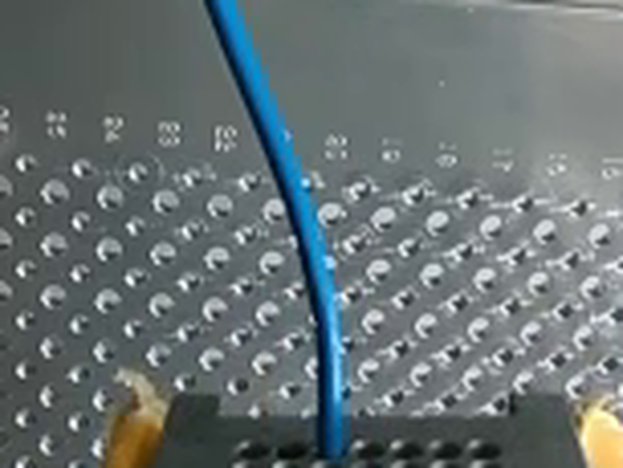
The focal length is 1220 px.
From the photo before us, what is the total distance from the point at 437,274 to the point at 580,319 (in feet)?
0.185

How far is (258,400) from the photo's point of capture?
1.540ft

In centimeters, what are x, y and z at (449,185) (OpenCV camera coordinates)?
(5.0, -1.8, 44.3)

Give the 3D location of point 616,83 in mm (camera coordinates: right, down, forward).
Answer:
(108, -53, 432)

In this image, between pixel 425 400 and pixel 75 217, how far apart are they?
149 mm

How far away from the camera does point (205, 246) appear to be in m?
0.451

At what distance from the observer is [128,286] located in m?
0.456

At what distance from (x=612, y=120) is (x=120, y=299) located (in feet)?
0.628

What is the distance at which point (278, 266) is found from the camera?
1.493ft

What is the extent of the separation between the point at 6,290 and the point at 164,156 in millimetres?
81

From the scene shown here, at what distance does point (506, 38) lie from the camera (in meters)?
0.428

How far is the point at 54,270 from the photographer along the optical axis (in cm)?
45.4

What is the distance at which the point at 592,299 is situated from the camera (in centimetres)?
45.4

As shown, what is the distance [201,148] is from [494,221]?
111mm

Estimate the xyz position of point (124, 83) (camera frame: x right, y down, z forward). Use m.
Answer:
(-0.066, -0.053, 0.436)

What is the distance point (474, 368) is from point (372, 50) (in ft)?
0.414

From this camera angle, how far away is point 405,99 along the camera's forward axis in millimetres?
435

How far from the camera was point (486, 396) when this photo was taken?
46.7cm
